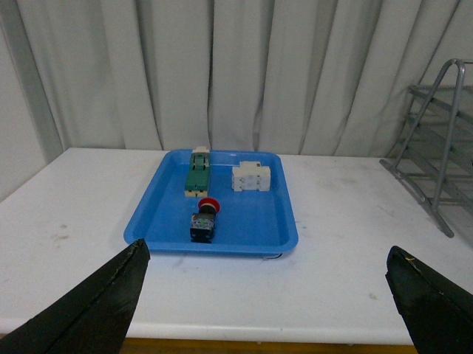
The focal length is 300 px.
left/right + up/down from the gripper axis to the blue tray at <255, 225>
25 millimeters right, 253 millimeters down
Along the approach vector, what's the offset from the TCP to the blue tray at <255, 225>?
328 millimeters
